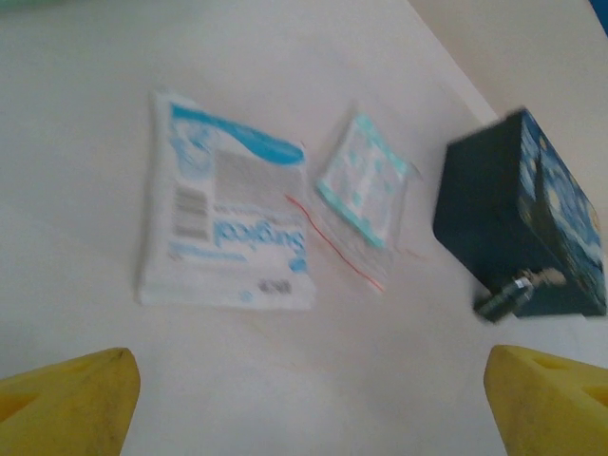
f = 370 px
What's the along-axis gap between the gripper tips and the padlock located at (513,294) (cm)? Answer in a sentence.

In the gripper's forward direction, the gap from the tips to the padlock located at (513,294) measures 19.5 centimeters.

Which way to the padlock located at (513,294) from the tool tip, left or right? Answer in a sentence.

With respect to the fingers, the padlock located at (513,294) is located on the right.

